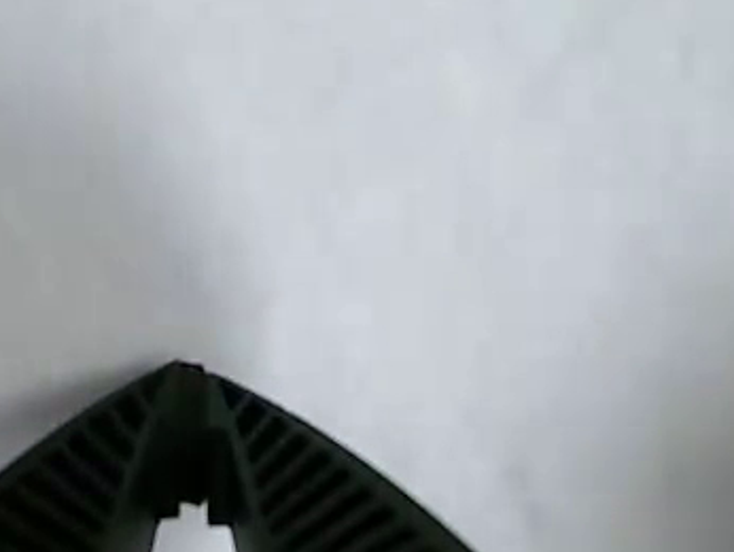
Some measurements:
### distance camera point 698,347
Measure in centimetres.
13.4

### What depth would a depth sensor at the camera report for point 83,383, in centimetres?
11.8

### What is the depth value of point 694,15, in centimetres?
12.9

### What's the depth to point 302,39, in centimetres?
11.9

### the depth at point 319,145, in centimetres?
12.1

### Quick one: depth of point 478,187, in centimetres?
12.5

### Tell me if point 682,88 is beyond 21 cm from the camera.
No.

